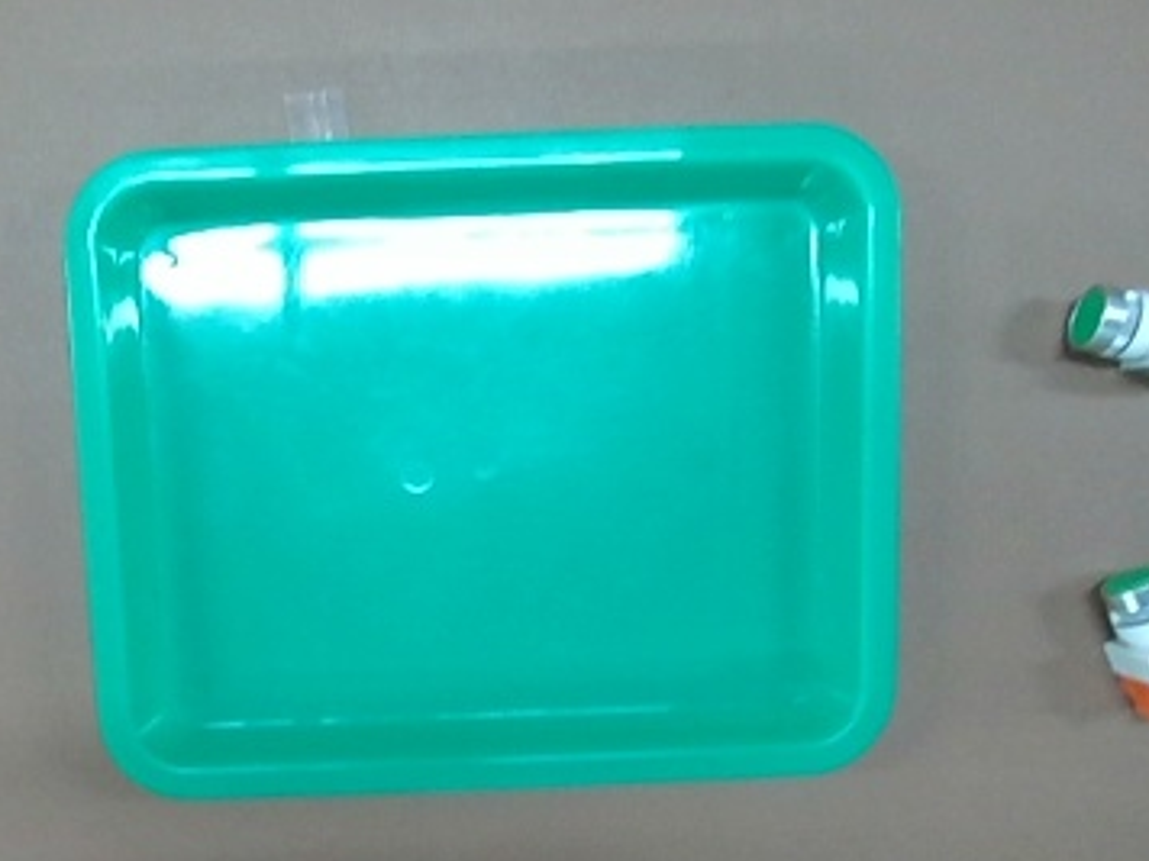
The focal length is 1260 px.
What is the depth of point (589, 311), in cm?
53.5
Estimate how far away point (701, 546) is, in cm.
55.1
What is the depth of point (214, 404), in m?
0.55
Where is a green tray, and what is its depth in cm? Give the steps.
Position in the image: (482, 494)
Endpoints: (79, 467), (899, 436)
Size in pixels = sqrt((899 - 79)^2 + (467 - 436)^2) = 821 px
Real size ≈ 34.3 cm
Depth = focal length * real size / size in pixels = 1260 * 34.3 / 821 = 52.6 cm
